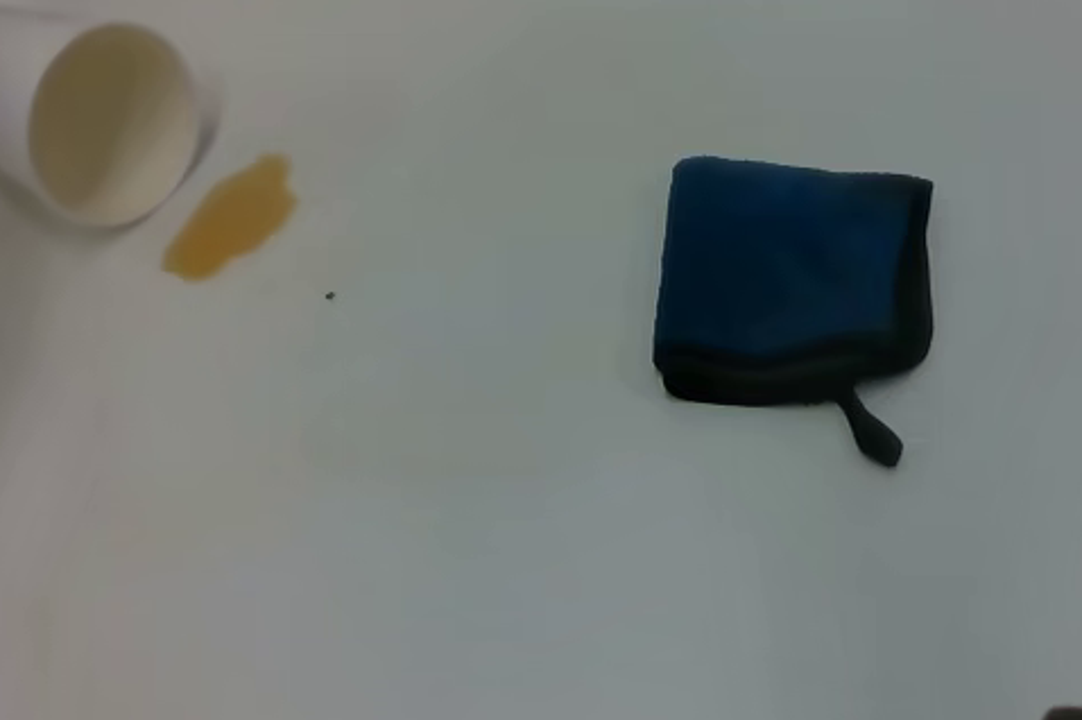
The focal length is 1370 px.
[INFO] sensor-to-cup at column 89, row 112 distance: 61 cm
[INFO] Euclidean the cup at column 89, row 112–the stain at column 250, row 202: 8 cm
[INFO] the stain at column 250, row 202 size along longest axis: 6 cm
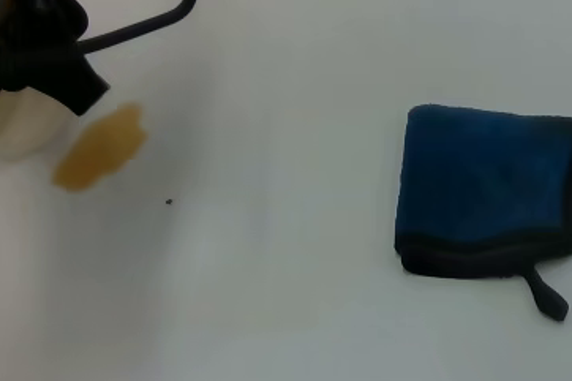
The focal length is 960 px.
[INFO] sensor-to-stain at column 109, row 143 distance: 63 cm
